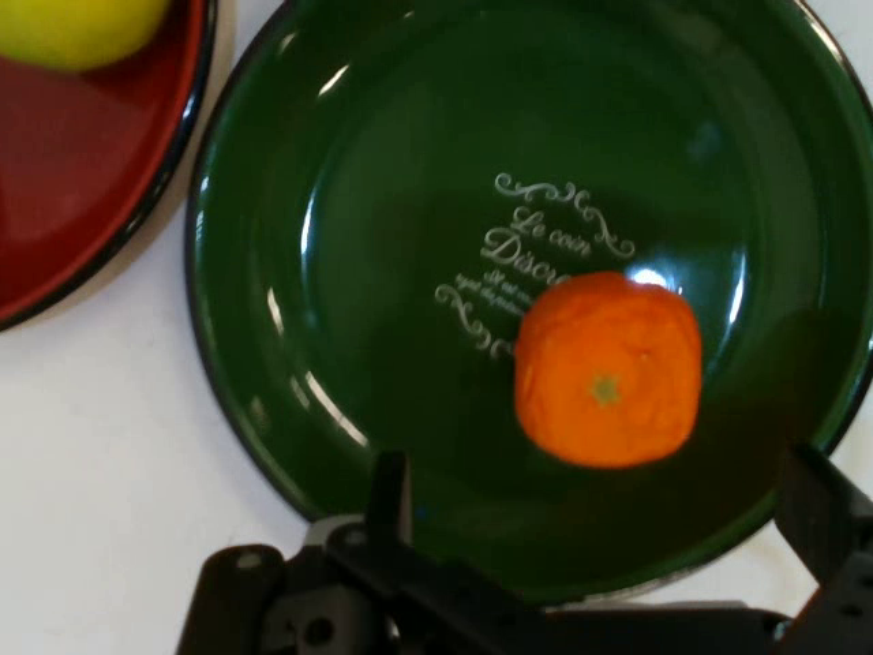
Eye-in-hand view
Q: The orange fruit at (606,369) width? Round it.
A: Approximately 6 cm.
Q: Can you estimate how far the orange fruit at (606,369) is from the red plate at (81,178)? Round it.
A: Approximately 21 cm.
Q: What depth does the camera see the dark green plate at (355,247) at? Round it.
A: Approximately 30 cm.
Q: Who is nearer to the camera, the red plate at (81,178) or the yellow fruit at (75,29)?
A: The yellow fruit.
